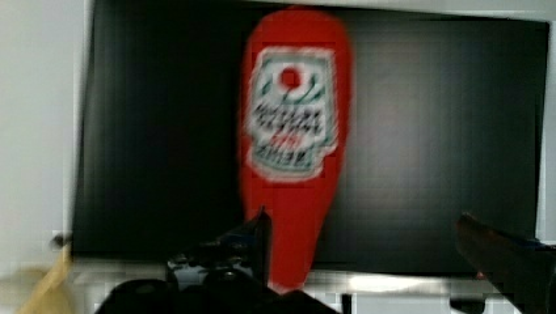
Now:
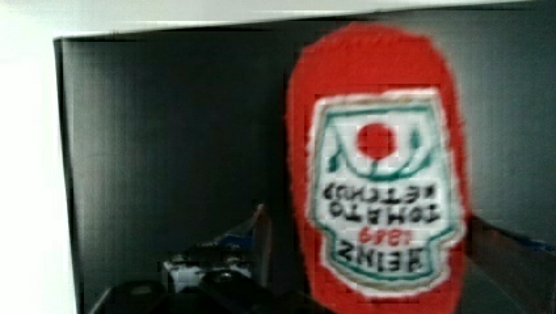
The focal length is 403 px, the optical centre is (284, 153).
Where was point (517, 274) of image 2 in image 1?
on the gripper
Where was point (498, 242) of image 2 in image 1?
on the gripper
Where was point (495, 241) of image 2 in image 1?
on the gripper
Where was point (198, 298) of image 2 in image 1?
on the gripper
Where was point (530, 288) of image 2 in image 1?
on the gripper
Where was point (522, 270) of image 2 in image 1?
on the gripper
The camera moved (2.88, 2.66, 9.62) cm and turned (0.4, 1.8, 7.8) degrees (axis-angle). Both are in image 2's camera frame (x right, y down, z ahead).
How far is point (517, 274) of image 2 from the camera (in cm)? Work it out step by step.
Same point in image 1: it moves with the camera, so can't triangulate
Depth ≈ 13.1 cm
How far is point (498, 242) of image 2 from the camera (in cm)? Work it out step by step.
Same point in image 1: it moves with the camera, so can't triangulate
Depth ≈ 14.2 cm
